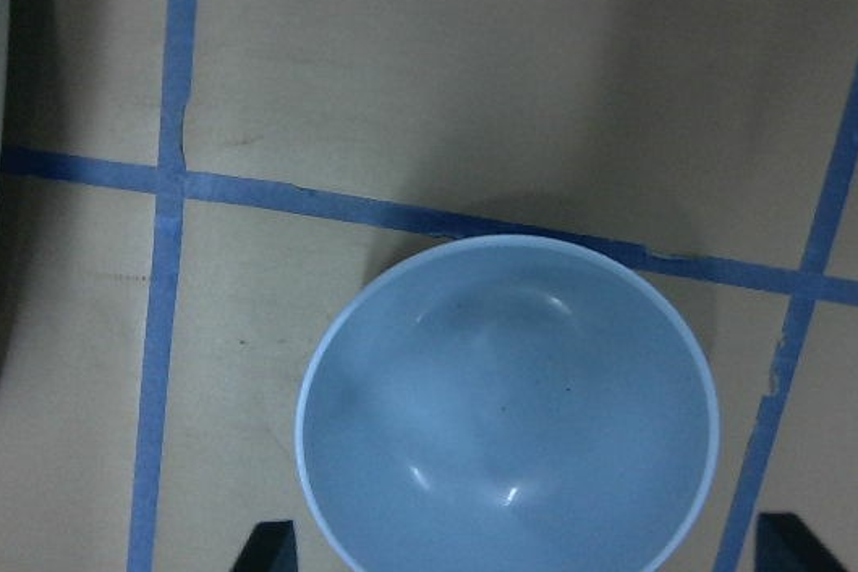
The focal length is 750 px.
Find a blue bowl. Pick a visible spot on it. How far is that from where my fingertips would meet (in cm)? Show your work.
Where the fingertips would meet: at (520, 533), depth ≈ 16.0 cm
Blue bowl: at (507, 418), depth ≈ 29.3 cm
Ahead = object depth - fingertip depth = 29.3 - 16.0 = 13.3 cm
Right of the fingertips ≈ 0.5 cm
Down from the fingertips ≈ 0.3 cm
Distance = √(ahead² + right² + down²) = √(13.3² + 0.5² + 0.3²) = 13.3 cm
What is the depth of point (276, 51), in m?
0.261
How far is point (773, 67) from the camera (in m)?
0.265
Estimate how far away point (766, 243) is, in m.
0.282
